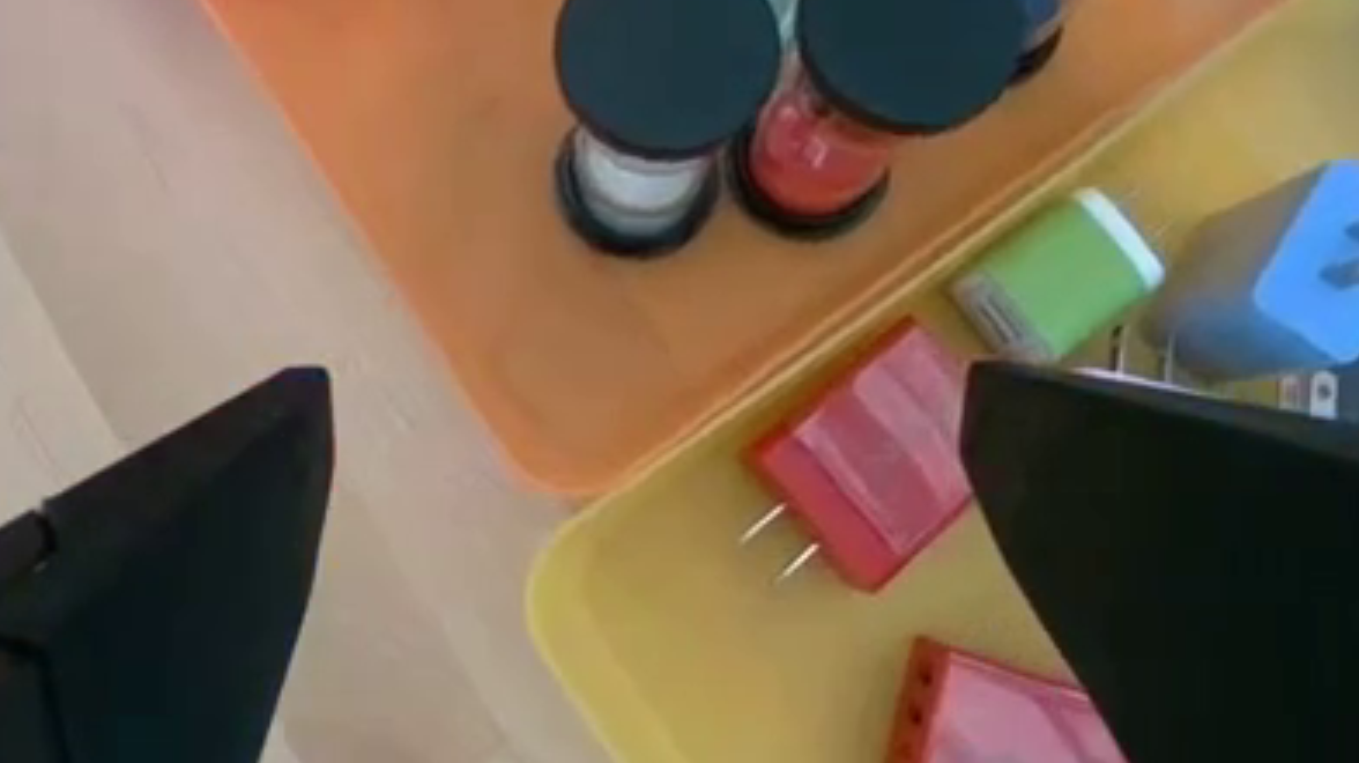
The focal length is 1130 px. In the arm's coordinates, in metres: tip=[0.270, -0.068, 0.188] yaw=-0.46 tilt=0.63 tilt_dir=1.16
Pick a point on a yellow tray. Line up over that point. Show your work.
Yellow tray: pixel (667, 646)
Where the gripper would land: (626, 484)
Offset right in the picture ~ 0.012 m
Offset up in the picture ~ -0.039 m
Picture right, in the arm's axes = (cos(yaw), sin(yaw)) = (cos(-0.46), sin(-0.46)) = (0.896, -0.444)
Picture up, in the arm's axes = (-sin(yaw), cos(yaw)) = (0.444, 0.896)
Move = offset right * picture right + offset up * picture up = 0.012 * (0.896, -0.444) + (-0.039) * (0.444, 0.896) = (-0.007, -0.040) m
Target = tip + move = (0.270, -0.068) + (-0.007, -0.040) = (0.263, -0.108) m
Distance to move = sqrt((-0.007)**2 + (-0.040)**2) = 0.041 m
Already lined up (within 0.02 m)? 0.041 >= 0.02, so no
